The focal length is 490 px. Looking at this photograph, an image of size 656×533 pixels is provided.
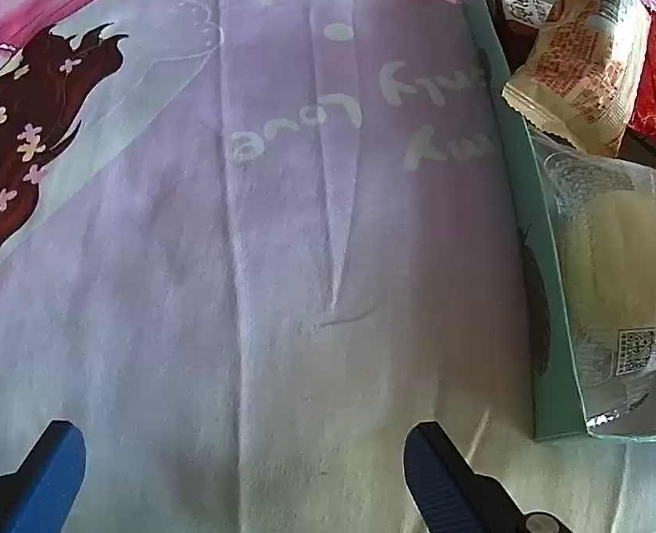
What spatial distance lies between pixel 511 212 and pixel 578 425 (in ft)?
0.290

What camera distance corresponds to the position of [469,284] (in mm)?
166

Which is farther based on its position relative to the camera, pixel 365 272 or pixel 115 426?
pixel 365 272

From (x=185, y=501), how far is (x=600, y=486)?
14.3 cm

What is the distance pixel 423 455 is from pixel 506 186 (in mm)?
123

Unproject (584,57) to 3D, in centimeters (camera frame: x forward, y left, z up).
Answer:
(15.3, -10.0, 7.8)

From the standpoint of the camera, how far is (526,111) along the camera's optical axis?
0.162m

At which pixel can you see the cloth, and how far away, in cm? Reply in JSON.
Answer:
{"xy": [164, 231], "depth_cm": 16.3}

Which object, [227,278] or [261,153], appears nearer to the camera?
[227,278]

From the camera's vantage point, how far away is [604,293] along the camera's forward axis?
135 mm

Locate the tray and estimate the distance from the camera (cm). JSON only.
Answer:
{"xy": [527, 239], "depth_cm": 16.6}

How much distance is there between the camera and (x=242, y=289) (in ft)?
0.515

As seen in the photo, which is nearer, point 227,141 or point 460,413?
point 460,413

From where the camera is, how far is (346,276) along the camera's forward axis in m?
0.162

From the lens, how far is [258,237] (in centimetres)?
16.5

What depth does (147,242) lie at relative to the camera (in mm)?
161

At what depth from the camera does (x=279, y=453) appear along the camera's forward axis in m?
0.138

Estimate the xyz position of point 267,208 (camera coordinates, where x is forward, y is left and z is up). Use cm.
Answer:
(16.9, 2.1, 2.1)

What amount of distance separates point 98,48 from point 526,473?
252 mm
